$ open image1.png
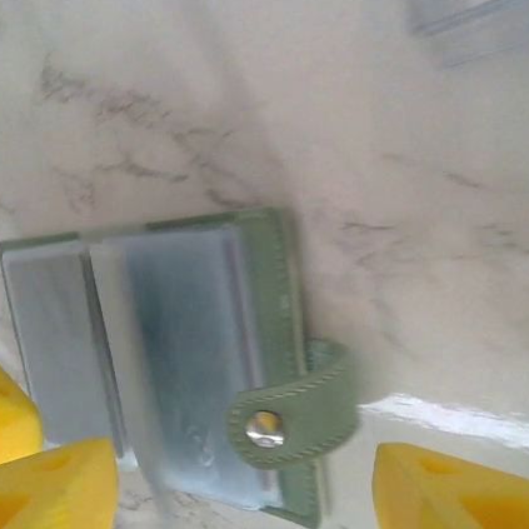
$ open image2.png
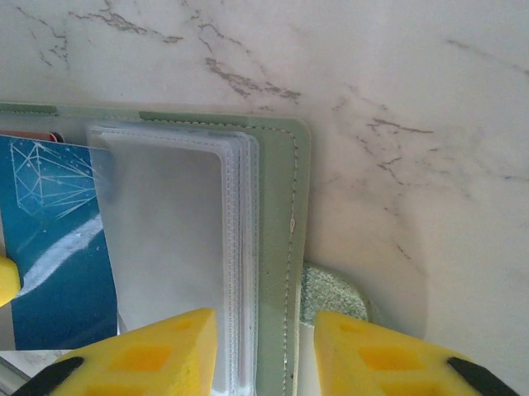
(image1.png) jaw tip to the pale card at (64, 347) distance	0.135 m
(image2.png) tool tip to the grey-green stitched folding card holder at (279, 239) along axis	0.010 m
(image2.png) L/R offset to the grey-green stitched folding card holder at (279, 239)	right by 0.004 m
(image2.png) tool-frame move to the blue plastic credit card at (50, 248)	left by 0.077 m, up by 0.008 m and forward by 0.026 m
